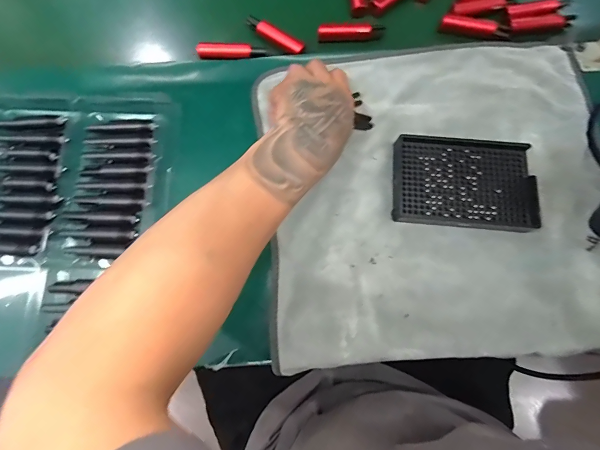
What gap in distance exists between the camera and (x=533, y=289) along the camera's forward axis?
1.177 ft

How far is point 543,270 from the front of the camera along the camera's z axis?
36.0 cm

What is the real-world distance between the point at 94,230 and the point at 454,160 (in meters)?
0.382

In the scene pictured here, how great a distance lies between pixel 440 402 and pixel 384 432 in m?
0.116

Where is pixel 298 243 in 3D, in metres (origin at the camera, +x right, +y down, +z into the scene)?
(-0.003, 0.018, 0.355)

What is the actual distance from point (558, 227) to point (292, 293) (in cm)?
27.7

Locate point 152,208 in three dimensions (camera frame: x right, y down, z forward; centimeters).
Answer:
(-15.5, -1.7, 35.0)

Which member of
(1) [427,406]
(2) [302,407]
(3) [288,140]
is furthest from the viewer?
(2) [302,407]

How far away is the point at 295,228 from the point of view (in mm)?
356

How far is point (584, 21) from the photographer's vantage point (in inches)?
28.68

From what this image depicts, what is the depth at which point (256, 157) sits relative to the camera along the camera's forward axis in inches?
9.30

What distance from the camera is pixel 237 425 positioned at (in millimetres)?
455

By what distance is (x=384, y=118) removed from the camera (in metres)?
0.390

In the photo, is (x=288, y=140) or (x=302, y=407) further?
(x=302, y=407)

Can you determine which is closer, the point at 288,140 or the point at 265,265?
the point at 288,140

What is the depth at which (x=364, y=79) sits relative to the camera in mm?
396

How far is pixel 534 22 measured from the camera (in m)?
0.429

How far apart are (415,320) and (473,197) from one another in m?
0.139

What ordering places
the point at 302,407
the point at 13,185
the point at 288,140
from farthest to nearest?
the point at 302,407
the point at 13,185
the point at 288,140

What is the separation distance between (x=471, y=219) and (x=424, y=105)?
14.0 cm

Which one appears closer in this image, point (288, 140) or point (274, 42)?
point (288, 140)

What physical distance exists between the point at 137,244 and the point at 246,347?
19.5 centimetres

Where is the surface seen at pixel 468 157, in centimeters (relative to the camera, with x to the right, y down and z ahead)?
(17.8, -7.3, 37.5)
